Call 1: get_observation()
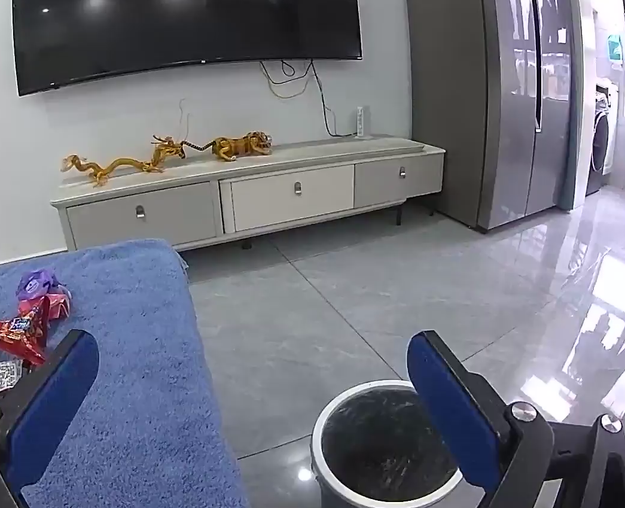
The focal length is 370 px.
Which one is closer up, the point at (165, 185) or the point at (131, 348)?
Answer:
The point at (131, 348).
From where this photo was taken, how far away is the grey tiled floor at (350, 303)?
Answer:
~4.2 ft.
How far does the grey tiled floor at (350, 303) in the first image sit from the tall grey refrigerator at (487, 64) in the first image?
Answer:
~4.1 ft.
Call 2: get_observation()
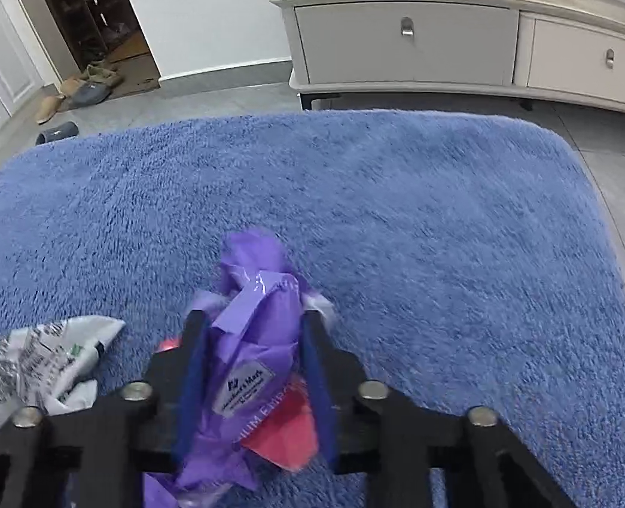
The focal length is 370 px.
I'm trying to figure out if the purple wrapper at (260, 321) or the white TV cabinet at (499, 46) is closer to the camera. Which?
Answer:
The purple wrapper.
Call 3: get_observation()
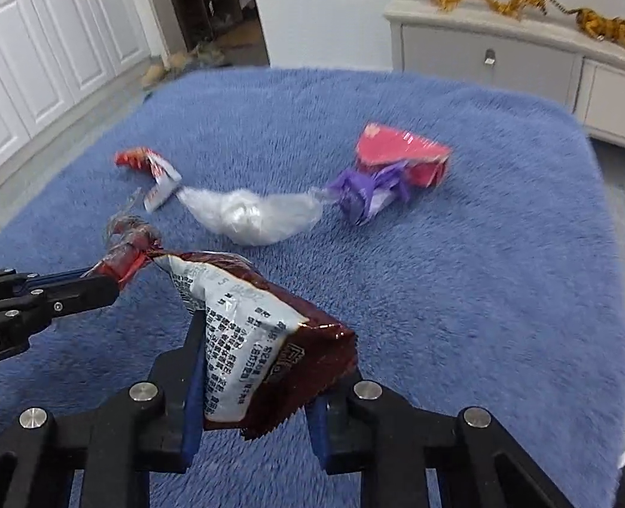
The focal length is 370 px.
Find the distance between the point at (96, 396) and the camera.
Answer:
~0.6 ft.
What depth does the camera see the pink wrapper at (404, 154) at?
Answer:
~0.8 ft.
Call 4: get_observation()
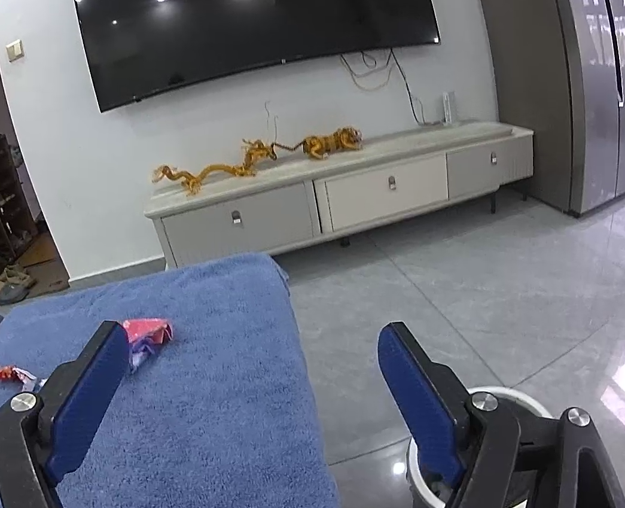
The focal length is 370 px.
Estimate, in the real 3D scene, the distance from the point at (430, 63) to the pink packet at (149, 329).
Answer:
~5.7 ft.
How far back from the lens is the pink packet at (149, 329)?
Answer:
~1.5 ft.
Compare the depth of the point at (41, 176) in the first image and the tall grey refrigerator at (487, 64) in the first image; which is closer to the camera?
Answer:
The point at (41, 176) in the first image.
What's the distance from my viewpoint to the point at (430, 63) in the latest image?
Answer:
~5.2 ft.
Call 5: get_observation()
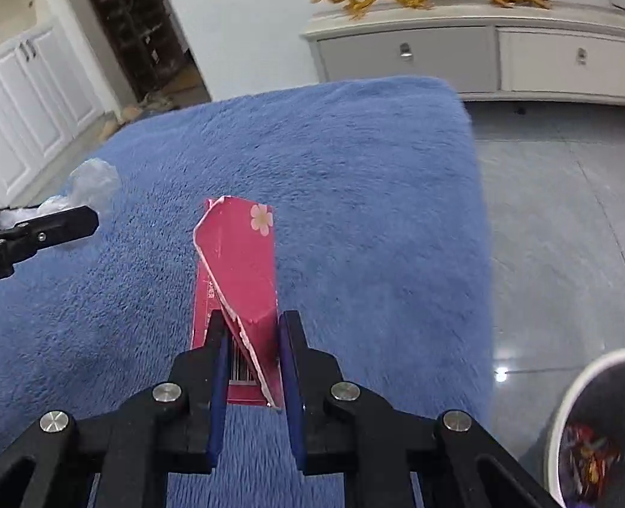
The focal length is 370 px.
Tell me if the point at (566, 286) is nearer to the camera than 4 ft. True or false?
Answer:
True.
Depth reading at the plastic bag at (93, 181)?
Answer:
~0.6 ft.
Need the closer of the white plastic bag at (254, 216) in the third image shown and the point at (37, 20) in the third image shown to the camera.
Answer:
The white plastic bag at (254, 216) in the third image shown.
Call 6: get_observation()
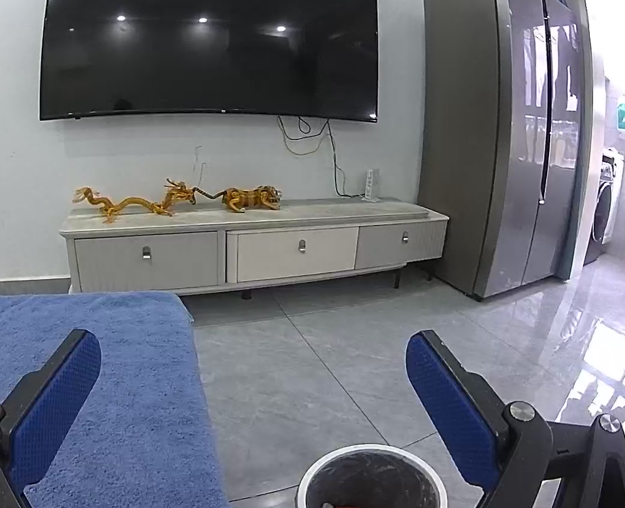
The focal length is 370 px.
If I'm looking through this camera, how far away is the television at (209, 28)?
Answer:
~4.2 ft.
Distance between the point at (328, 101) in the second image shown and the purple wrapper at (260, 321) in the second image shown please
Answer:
~3.8 ft.
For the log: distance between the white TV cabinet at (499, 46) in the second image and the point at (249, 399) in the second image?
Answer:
~3.3 ft.
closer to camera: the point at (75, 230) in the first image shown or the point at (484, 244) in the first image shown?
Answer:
The point at (75, 230) in the first image shown.
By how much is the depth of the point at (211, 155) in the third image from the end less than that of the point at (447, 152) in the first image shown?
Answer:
1.1 ft.
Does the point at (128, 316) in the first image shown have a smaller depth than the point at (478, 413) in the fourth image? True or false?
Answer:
False.
